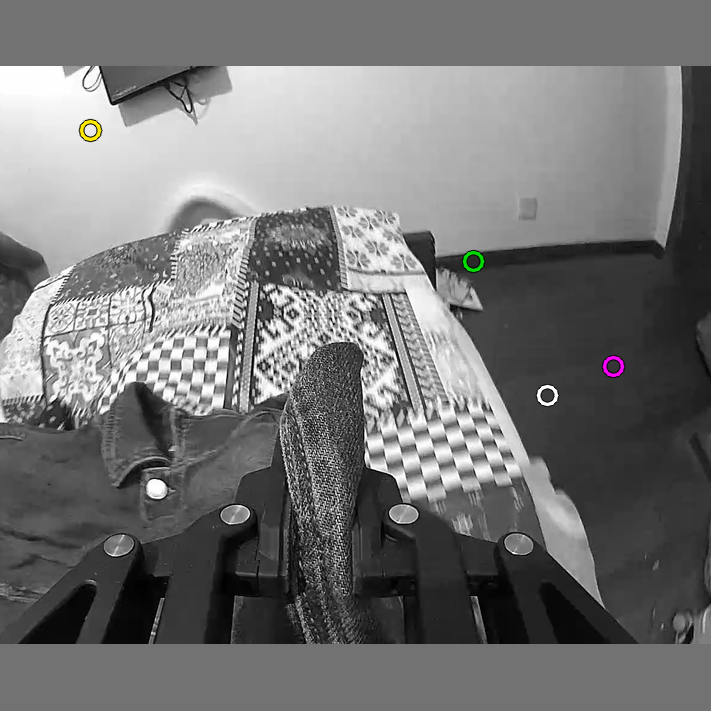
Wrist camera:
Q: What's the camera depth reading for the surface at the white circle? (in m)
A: approx. 0.988 m
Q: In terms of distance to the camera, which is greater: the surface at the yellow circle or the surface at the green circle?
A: the surface at the green circle
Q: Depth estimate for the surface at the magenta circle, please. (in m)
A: approx. 1.014 m
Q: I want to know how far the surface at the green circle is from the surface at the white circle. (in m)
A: approx. 0.692 m
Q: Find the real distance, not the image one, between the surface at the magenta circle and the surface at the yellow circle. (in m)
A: approx. 1.979 m
